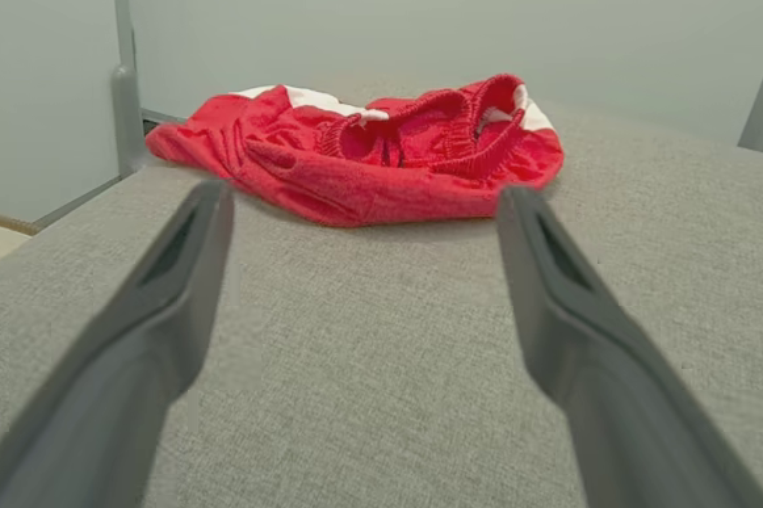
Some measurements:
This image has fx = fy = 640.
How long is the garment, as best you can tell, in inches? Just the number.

10.1

